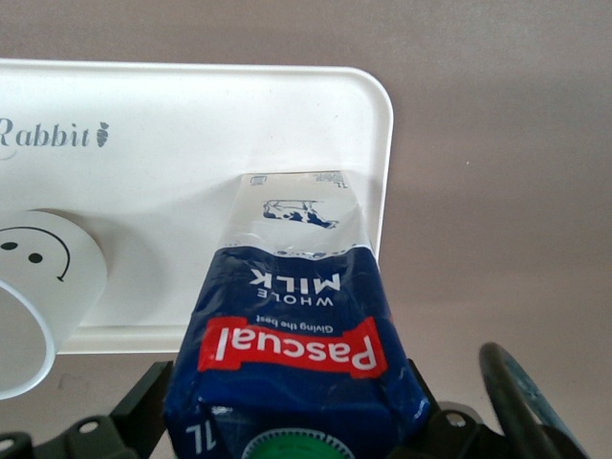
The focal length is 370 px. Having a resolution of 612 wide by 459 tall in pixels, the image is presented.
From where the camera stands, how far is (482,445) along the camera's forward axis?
9.9cm

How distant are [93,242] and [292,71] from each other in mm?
185

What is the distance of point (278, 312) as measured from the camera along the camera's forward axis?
126 mm

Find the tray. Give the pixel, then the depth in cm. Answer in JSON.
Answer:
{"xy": [190, 114], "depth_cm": 24.3}

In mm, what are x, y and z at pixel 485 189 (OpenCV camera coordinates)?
(134, -31, 279)

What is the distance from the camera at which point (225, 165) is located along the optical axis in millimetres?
257

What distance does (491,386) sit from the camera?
0.106 m

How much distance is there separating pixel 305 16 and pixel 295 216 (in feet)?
0.426

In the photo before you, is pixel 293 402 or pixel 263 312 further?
pixel 263 312

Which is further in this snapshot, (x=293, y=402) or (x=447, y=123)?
(x=447, y=123)

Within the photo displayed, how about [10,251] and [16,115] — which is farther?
[16,115]

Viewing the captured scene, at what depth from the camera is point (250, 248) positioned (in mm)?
162

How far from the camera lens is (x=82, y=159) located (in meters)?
0.250

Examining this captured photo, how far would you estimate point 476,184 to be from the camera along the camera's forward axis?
0.277 meters

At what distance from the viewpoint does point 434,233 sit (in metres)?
0.291

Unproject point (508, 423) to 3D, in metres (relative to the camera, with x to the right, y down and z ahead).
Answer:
(0.053, 0.051, 0.097)

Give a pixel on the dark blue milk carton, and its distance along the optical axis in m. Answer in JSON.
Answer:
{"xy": [295, 316], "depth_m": 0.126}

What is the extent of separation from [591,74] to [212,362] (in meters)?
0.301

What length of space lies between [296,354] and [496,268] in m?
0.255
